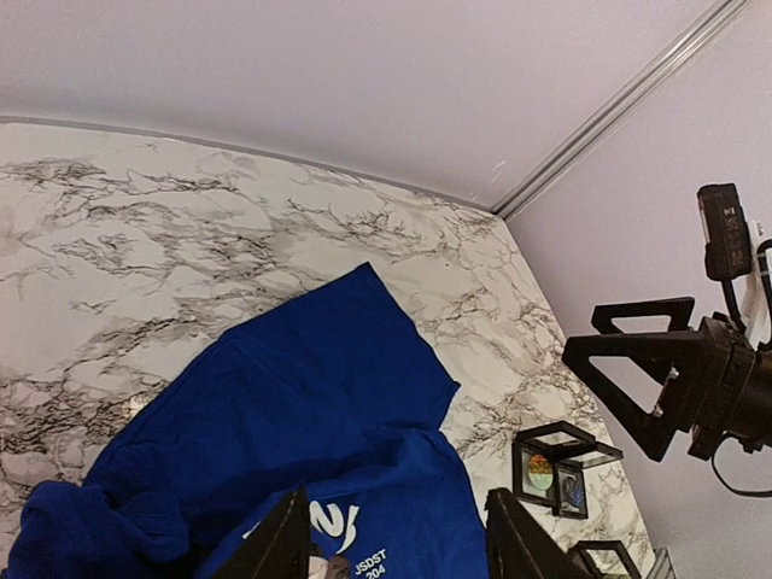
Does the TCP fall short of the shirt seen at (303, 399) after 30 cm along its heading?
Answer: no
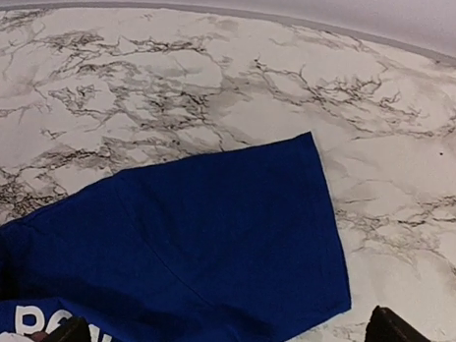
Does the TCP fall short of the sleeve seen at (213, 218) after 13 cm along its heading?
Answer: yes
